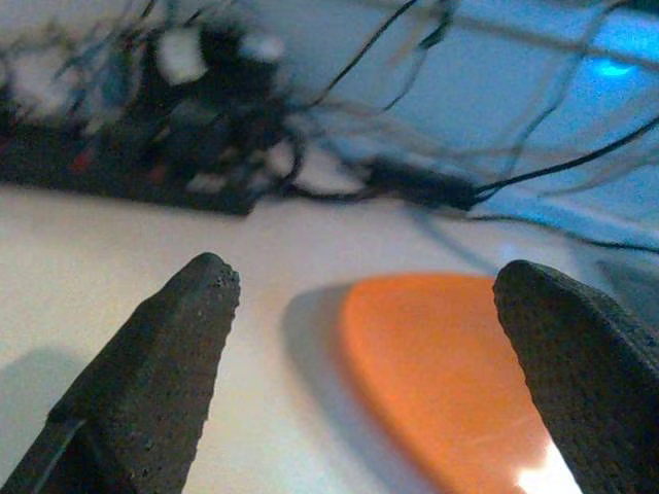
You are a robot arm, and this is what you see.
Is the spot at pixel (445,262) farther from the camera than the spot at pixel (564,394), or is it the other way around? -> spot at pixel (445,262)
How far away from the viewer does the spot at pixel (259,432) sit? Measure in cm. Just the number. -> 17.8
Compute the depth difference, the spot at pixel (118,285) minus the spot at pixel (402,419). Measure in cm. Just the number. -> 5.4
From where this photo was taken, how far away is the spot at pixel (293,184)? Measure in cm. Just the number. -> 40.2
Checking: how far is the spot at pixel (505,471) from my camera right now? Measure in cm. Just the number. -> 17.9
